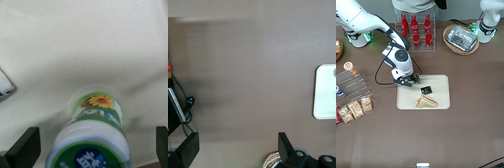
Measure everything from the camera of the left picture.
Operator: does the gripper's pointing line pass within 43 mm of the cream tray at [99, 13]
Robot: no
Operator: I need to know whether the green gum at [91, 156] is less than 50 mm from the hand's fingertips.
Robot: yes
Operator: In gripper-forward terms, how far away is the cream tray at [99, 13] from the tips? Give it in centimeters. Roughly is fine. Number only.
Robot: 4
